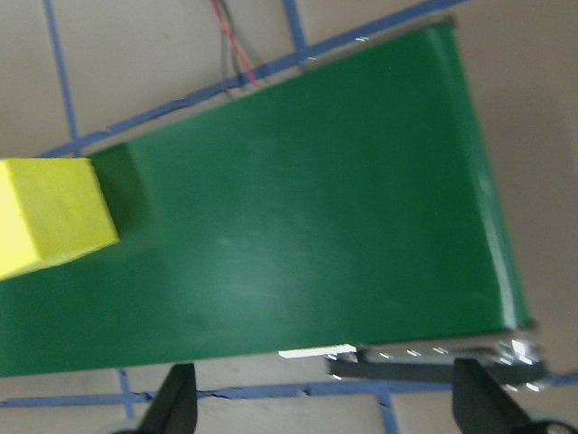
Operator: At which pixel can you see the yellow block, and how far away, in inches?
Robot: <47, 227>, 10 inches
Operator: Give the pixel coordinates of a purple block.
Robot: not found
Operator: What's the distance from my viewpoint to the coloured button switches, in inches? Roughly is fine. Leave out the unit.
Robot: not in the image
